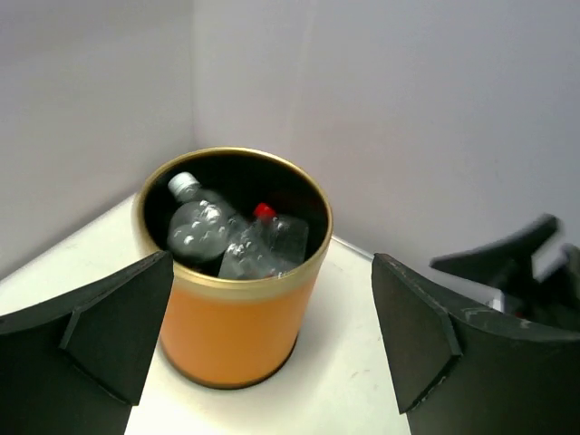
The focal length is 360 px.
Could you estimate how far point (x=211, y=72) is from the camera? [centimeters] 74.7 cm
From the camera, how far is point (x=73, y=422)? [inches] 3.3 in
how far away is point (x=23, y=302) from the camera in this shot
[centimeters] 56.1 cm
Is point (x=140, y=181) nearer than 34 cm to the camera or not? No
